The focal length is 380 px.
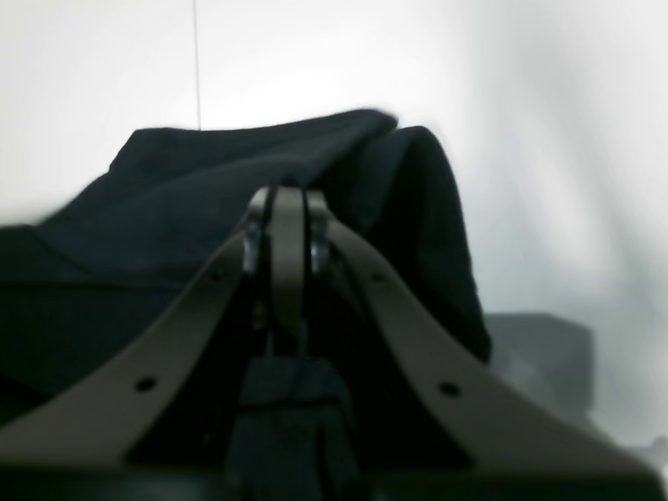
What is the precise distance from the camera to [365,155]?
0.165 m

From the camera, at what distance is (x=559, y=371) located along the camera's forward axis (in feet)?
0.543

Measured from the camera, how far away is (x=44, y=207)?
0.238 m

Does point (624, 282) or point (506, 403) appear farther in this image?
point (624, 282)

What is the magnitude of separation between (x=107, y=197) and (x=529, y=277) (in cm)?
21.2

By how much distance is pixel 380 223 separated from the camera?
16.2 cm

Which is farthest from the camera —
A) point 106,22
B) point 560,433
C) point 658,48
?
point 106,22

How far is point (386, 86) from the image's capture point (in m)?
0.180

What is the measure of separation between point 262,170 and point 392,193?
6.0 cm

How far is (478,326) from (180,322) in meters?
0.134

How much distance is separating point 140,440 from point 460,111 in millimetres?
172

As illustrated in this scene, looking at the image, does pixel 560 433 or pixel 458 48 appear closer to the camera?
pixel 560 433

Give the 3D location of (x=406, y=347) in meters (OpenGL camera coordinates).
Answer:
(0.012, -0.017, -0.067)

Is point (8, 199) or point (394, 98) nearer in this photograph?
point (394, 98)

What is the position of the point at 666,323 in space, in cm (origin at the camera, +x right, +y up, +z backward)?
(12.5, -2.8, -15.6)

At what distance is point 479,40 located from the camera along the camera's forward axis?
17.2 cm

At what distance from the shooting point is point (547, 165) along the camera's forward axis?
0.540ft

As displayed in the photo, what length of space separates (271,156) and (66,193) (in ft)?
0.505

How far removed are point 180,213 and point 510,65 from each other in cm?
16.3

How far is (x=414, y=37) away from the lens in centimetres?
17.9

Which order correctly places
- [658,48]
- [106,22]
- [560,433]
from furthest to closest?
[106,22]
[658,48]
[560,433]

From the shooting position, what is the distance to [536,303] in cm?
16.7

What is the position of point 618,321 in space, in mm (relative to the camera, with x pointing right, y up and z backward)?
(110, -28, -160)
